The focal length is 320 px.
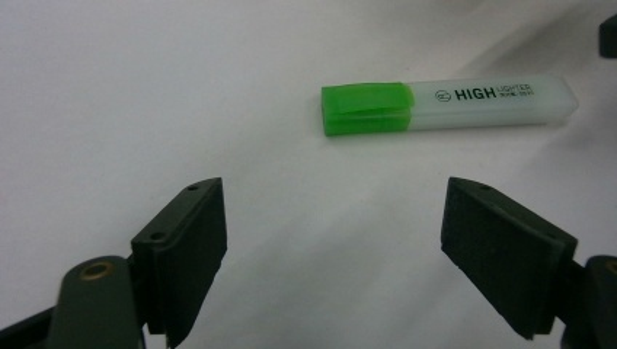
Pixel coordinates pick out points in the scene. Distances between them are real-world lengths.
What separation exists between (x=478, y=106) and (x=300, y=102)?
0.089m

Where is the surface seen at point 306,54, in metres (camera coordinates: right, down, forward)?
(-0.001, -0.072, 0.189)

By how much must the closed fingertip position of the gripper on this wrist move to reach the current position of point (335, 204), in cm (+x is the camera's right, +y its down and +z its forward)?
(0.3, 0.6, 3.0)

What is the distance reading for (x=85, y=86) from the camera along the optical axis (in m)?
0.175

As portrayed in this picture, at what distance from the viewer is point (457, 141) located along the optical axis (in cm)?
16.0

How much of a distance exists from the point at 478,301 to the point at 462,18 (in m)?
0.178

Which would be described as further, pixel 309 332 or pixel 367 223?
pixel 367 223

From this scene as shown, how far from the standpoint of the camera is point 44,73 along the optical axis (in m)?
0.179

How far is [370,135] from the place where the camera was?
0.530 ft

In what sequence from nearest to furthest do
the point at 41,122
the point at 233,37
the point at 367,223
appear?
the point at 367,223 → the point at 41,122 → the point at 233,37

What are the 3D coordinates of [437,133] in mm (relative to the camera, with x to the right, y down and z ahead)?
(66, -22, 163)

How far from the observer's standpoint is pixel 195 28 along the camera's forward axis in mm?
199

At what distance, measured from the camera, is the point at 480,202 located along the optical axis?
76 mm

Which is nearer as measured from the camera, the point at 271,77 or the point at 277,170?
the point at 277,170

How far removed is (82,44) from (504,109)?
0.242 metres

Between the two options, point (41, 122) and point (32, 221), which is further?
point (41, 122)

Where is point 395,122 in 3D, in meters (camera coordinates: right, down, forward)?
(0.042, -0.025, 0.153)

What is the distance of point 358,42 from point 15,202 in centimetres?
19.6

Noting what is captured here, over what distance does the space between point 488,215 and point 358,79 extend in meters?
0.124

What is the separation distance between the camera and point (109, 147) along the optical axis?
0.156 m

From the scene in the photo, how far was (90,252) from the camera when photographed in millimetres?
131

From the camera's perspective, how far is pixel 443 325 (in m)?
0.120

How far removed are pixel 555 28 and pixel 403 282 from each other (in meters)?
0.199

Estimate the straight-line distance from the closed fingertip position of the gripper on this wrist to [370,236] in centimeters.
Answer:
3.5

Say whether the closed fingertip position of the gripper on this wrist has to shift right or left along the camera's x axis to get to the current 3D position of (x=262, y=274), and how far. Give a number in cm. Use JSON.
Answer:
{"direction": "left", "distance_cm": 2.8}

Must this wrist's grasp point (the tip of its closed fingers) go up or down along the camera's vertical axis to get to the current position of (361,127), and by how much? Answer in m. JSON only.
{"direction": "up", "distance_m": 0.031}

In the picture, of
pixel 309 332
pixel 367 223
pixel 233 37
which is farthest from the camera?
pixel 233 37
